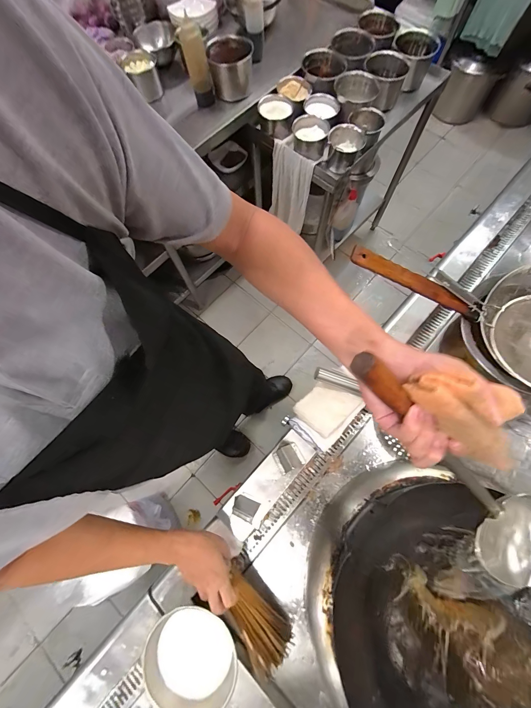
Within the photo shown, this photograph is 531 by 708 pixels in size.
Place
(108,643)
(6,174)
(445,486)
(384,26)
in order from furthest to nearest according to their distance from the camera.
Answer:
(384,26)
(108,643)
(445,486)
(6,174)

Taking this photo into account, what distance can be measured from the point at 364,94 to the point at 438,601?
4.572 feet

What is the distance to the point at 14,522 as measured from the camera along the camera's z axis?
0.710 ft

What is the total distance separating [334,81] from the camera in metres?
0.950

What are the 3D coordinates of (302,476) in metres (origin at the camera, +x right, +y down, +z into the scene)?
(0.093, 0.307, 0.722)

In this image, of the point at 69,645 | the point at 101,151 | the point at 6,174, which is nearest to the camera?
the point at 6,174

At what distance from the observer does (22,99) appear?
0.510 ft

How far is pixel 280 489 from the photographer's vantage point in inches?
25.98

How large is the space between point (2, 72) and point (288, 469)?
66.8 cm

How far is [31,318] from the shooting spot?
17.6 centimetres

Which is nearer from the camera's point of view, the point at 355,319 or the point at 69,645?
the point at 355,319

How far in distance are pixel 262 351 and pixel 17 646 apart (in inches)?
67.18

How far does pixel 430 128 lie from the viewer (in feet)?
6.643

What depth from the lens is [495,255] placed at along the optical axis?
88.0 cm

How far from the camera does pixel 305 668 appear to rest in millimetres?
590

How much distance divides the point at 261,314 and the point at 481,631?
1459 millimetres

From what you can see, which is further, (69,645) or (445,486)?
(69,645)

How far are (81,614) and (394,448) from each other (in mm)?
1574

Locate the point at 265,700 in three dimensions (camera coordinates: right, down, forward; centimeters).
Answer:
(0.0, 66.0, 54.7)

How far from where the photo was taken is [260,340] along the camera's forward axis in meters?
1.674

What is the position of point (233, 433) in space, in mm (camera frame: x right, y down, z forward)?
(-160, 400, 1445)

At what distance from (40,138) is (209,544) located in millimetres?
603
